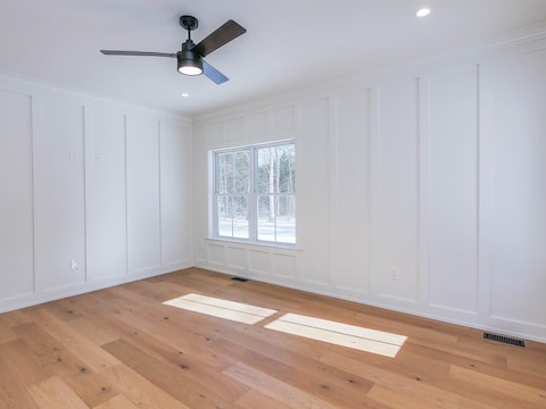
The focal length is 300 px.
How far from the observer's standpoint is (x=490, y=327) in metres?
2.93

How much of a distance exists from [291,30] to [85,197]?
3.54 meters

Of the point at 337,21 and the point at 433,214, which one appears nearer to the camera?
the point at 337,21

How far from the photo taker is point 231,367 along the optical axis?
7.77ft

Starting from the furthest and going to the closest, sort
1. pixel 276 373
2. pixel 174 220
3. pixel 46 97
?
1. pixel 174 220
2. pixel 46 97
3. pixel 276 373

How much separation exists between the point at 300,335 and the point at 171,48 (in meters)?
3.05

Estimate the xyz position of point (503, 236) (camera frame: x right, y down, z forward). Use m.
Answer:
(2.19, 0.31, 2.87)

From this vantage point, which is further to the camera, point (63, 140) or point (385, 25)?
point (63, 140)

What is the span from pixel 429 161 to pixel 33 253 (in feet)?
15.9

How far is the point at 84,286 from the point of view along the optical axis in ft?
13.8

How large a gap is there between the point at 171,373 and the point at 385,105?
341 cm

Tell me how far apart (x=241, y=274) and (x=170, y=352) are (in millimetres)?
2425

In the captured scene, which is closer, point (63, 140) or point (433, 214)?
point (433, 214)

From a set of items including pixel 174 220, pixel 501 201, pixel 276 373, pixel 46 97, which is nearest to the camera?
pixel 276 373

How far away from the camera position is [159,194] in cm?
516

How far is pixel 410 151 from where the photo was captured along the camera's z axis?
334 cm

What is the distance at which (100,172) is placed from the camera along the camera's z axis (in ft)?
14.4

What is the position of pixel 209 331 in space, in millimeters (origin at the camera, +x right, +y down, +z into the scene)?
(-634, 1274, 3014)

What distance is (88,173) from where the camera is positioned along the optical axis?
425cm

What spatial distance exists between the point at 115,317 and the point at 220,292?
1327mm

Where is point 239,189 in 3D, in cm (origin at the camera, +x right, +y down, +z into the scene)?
(-58, -26, 518)

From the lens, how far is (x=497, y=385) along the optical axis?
2.11 m

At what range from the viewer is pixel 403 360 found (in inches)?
95.6
